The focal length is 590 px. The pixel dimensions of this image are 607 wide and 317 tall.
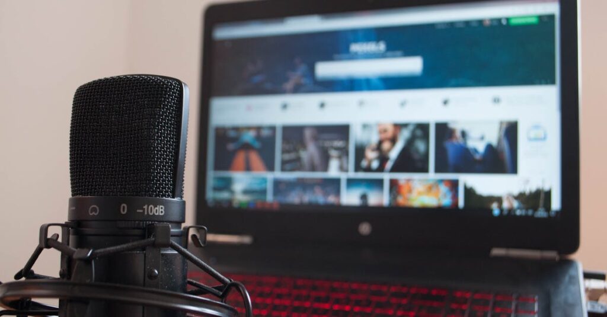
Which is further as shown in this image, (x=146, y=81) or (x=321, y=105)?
(x=321, y=105)

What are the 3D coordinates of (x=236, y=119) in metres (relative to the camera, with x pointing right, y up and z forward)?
(-0.10, 0.06, 0.91)

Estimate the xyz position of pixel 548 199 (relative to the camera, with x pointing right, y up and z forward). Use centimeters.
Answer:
(31, -5, 75)

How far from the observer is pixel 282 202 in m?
0.87

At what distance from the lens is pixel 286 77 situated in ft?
2.91

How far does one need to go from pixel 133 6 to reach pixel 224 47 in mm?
426

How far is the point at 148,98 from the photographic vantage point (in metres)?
0.34

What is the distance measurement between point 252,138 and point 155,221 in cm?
57

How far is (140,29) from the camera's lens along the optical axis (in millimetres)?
1238

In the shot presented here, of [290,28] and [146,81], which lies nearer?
[146,81]

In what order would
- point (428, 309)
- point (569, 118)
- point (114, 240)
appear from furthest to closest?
point (569, 118) > point (428, 309) > point (114, 240)

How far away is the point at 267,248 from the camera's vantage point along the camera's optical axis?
86cm

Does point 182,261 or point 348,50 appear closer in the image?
point 182,261

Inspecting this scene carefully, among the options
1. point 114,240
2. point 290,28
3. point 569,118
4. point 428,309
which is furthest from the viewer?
point 290,28

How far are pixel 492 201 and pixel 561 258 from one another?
113mm

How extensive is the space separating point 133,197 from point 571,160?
0.60 meters

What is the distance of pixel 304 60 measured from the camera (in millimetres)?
883

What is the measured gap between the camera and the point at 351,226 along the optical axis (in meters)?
0.83

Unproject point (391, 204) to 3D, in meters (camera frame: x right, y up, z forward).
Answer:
(0.12, -0.06, 0.81)

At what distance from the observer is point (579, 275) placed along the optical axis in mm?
656

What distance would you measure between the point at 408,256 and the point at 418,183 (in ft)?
0.33

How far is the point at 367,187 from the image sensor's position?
2.72 feet

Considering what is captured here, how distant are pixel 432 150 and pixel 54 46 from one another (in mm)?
621
